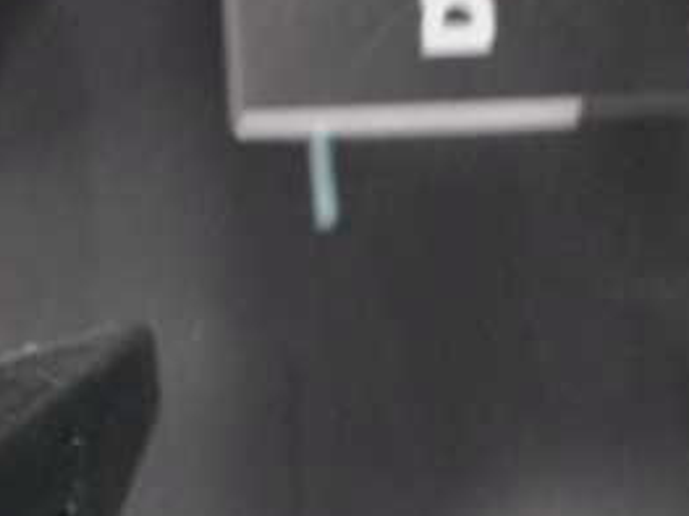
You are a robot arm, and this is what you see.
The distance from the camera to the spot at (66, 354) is 14.0 cm.
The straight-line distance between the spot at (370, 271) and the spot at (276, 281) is 1.2 cm.
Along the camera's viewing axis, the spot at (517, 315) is 21.3 cm out.
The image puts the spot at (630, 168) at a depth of 21.0 cm.
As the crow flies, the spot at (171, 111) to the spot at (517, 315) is 5.1 cm.
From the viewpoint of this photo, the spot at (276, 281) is 21.7 cm away.
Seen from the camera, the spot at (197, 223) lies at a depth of 21.8 cm.
